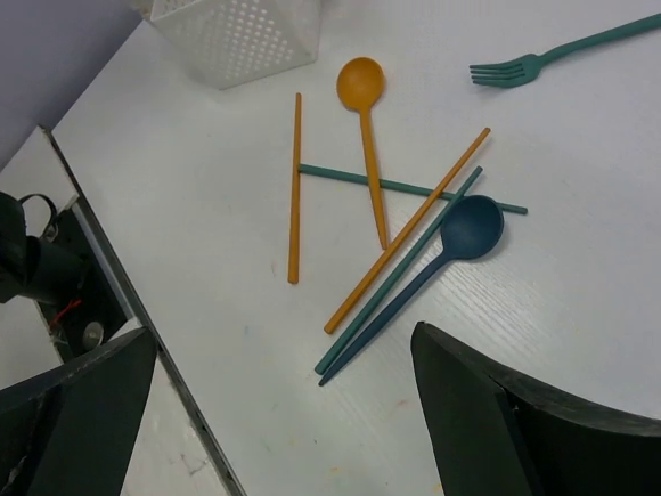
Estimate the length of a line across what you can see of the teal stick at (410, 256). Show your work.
True span: about 18.5 cm
Endpoints: (317, 372), (481, 169)
Span in pixels = sqrt((481 - 317)^2 + (372 - 169)^2) = 261 px
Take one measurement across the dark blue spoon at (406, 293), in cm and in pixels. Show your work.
True span: about 17.2 cm
Endpoints: (319, 381), (496, 203)
Span in pixels = sqrt((496 - 319)^2 + (381 - 203)^2) = 251 px
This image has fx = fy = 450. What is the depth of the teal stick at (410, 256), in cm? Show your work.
Depth = focal length * true span / span in pixels = 450 * 18.5 / 261 = 31.9 cm
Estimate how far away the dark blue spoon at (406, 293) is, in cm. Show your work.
Depth = focal length * true span / span in pixels = 450 * 17.2 / 251 = 30.8 cm
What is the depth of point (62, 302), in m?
0.471
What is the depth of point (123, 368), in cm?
12.2
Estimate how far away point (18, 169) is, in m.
0.629
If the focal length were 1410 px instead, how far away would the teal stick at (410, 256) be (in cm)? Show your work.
Depth = focal length * true span / span in pixels = 1410 * 18.5 / 261 = 99.9 cm
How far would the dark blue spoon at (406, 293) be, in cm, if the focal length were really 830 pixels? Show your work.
Depth = focal length * true span / span in pixels = 830 * 17.2 / 251 = 56.9 cm
